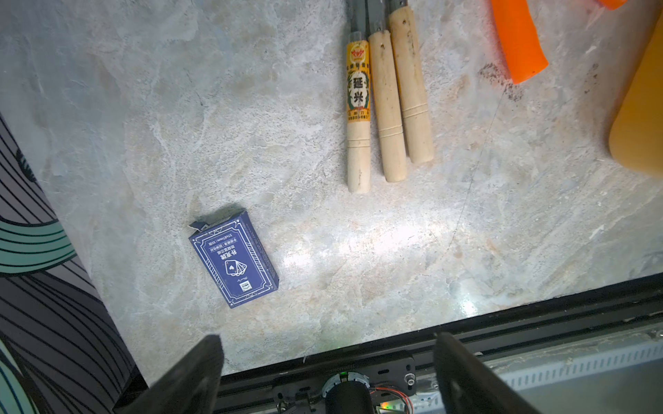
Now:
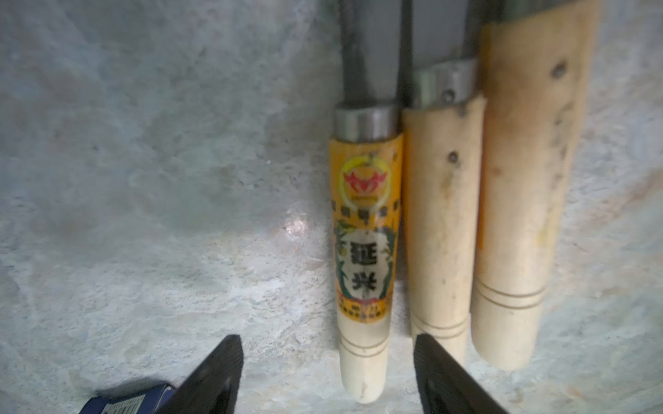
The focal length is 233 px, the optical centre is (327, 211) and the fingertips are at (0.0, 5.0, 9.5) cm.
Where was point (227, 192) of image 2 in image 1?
[306, 74]
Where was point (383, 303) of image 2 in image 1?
[366, 111]
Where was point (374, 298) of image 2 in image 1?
[362, 106]
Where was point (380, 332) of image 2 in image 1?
[366, 130]
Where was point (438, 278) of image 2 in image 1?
[385, 97]
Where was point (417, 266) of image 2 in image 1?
[377, 97]
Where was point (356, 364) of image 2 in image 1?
[356, 155]
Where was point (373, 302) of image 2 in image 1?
[362, 108]
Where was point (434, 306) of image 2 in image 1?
[385, 114]
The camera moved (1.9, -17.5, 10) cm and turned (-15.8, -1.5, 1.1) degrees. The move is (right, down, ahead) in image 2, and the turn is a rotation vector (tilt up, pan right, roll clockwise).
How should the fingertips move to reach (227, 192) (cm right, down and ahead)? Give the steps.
Match in image 1: (306, 74)
Lens distortion: small, but non-square pixels can throw off triangulation
Depth by eye ~ 8.3 cm
Right of the camera = (x - centre x) * depth / focal length = (227 - 327) * 8.3 / 233 = -3.6 cm
Down from the camera = (y - centre y) * depth / focal length = (192 - 211) * 8.3 / 233 = -0.7 cm
Offset = (right, down, depth) - fingertips = (-3.6, -0.7, 8.3) - (0.0, 5.0, 9.5) = (-3.6, -5.7, -1.2) cm
Would the fingertips close on that exact spot? no
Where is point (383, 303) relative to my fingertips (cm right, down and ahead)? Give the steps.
Match in image 1: (366, 111)
Lens distortion: small, but non-square pixels can throw off triangulation
Depth by eye ~ 8.4 cm
Right of the camera ~ 2.0 cm
Down from the camera ~ 3.1 cm
Offset = (right, down, depth) - fingertips = (2.0, 3.1, 8.4) - (0.0, 5.0, 9.5) = (2.0, -1.9, -1.1) cm
Would the fingertips close on that exact spot? no
